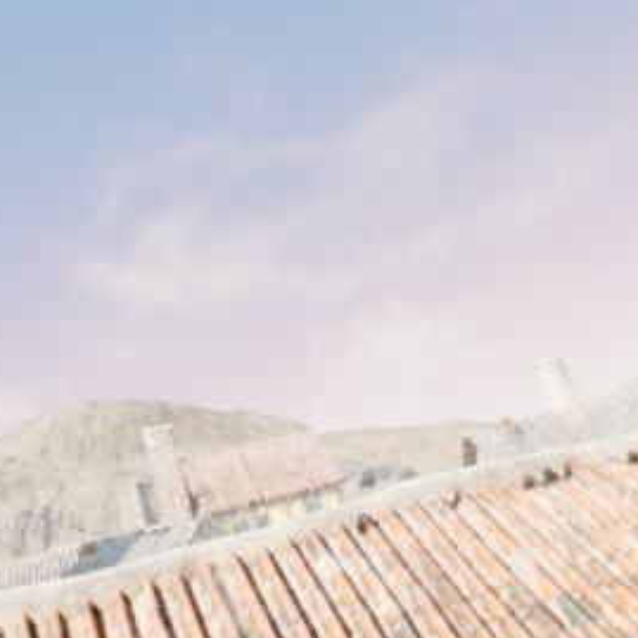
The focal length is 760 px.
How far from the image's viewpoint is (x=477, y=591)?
4.42 m

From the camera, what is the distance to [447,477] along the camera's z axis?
536 centimetres

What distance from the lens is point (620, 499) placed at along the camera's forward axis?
531 cm

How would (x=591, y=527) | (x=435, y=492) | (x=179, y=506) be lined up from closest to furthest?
(x=591, y=527)
(x=435, y=492)
(x=179, y=506)

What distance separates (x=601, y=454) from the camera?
5.77 m

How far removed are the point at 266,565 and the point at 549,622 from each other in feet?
5.56

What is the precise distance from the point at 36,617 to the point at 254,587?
1.31 metres

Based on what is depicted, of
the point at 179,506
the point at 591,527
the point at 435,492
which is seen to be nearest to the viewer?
the point at 591,527

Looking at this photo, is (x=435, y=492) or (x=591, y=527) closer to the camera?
(x=591, y=527)

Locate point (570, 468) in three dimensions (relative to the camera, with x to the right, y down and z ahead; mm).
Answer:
(1847, 1173, 5595)

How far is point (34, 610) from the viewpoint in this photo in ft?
14.0

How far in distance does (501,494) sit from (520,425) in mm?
28832

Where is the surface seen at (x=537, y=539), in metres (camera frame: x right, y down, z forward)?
(1.40, 1.48, 4.82)

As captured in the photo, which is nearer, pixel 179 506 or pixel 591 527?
pixel 591 527

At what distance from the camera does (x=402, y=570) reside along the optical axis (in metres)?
4.55

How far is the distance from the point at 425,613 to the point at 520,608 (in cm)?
56

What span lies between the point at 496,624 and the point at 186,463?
106 feet

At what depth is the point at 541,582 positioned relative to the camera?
447 centimetres

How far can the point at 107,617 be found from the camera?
169 inches

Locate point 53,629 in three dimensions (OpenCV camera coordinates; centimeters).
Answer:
(-154, 184, 415)

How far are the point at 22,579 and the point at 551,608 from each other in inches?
838

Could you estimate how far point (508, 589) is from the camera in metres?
4.44
